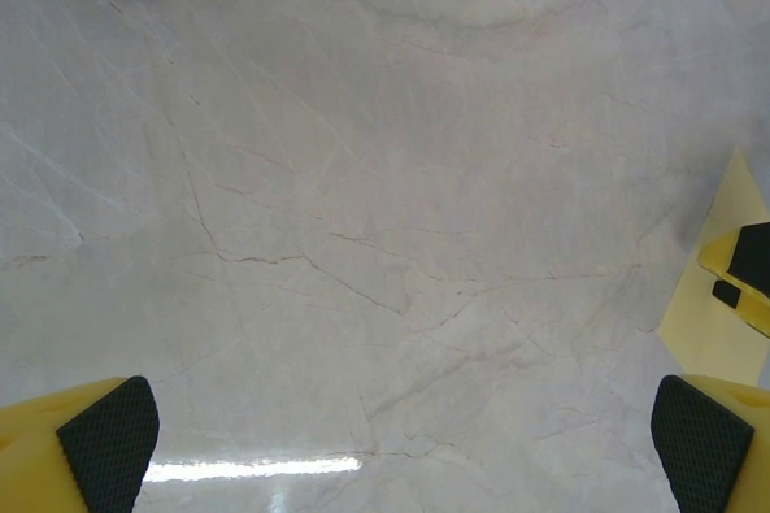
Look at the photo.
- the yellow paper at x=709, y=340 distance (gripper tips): 44 centimetres
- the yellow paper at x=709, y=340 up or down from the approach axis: down
